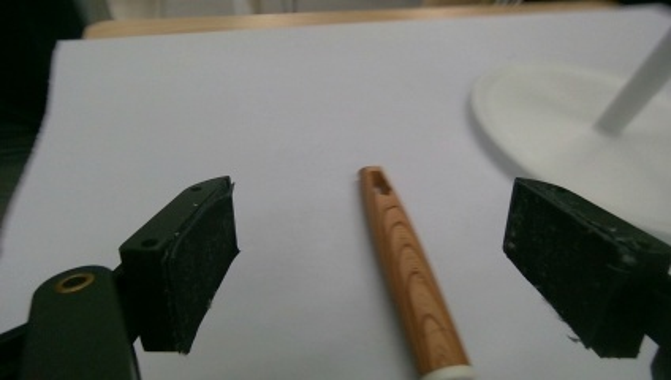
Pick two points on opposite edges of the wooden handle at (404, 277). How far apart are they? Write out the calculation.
True span ≈ 2.2 cm
Edge pixels: (387, 285), (431, 267)
Apparent span = √((431 - 387)² + (285 - 267)²) = 48 px
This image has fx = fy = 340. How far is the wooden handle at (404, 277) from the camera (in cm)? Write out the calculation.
Distance = focal length · true span / apparent span = 340 · 2.2 / 48 = 15.6 cm
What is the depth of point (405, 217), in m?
0.181
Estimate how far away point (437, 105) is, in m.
0.286
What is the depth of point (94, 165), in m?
0.211
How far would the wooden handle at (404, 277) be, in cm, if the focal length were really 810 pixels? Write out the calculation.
Distance = focal length · true span / apparent span = 810 · 2.2 / 48 = 37.1 cm
